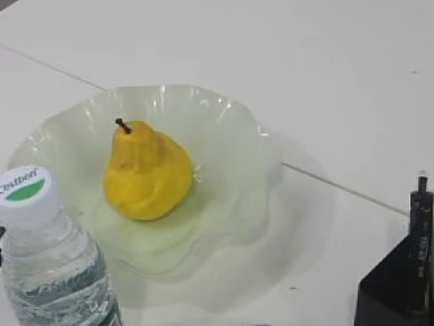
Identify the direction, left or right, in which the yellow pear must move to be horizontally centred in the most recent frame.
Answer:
right
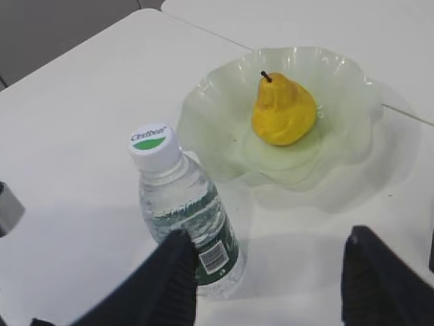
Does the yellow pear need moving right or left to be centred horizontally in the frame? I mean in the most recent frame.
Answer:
left
